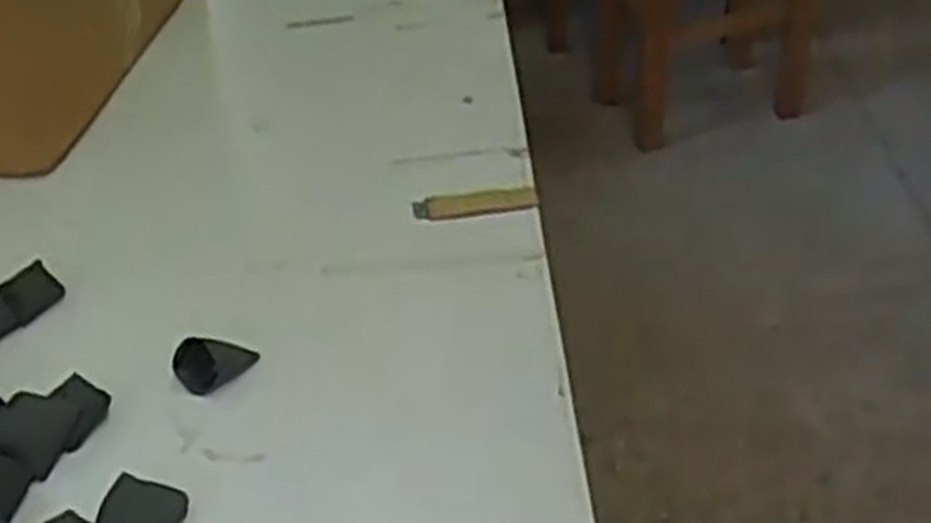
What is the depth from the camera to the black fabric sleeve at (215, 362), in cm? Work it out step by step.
Edge pixels: (171, 360), (259, 359)
Actual size across the view: about 4.7 cm
Apparent size = sqrt((259 - 171)^2 + (360 - 359)^2) = 88 px
Focal length: about 1170 px
Distance = focal length * actual size / apparent size = 1170 * 4.7 / 88 = 62.5 cm
